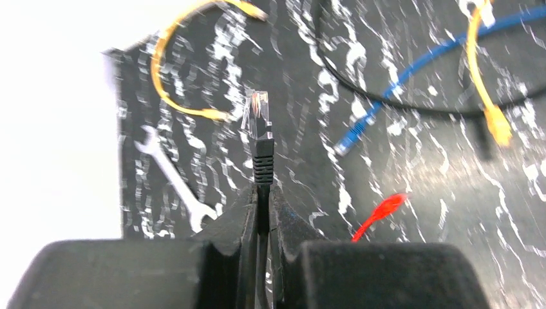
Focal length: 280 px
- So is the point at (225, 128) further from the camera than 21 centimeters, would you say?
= yes
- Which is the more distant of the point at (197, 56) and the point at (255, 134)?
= point at (197, 56)
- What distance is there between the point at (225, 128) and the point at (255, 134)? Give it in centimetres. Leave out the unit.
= 31.0
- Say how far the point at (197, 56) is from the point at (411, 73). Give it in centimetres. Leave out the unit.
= 32.5
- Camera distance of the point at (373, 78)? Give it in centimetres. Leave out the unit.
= 33.3
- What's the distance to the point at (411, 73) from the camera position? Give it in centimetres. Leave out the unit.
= 31.5
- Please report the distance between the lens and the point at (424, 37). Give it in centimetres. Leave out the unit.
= 31.5
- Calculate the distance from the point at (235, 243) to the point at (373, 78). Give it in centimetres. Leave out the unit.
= 31.6
